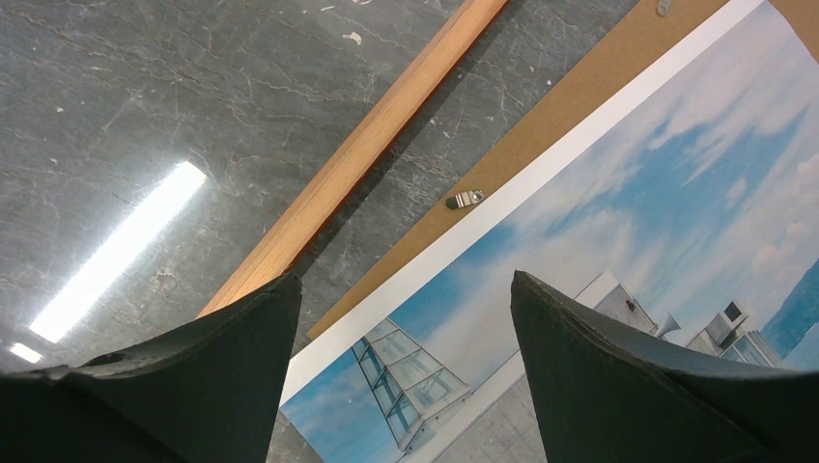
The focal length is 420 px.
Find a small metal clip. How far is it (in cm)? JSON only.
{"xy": [467, 198], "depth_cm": 23.0}
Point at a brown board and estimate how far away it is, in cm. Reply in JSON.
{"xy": [643, 34], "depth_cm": 26.1}
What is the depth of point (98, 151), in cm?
20.9
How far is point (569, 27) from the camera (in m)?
0.256
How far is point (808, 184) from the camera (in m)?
0.266
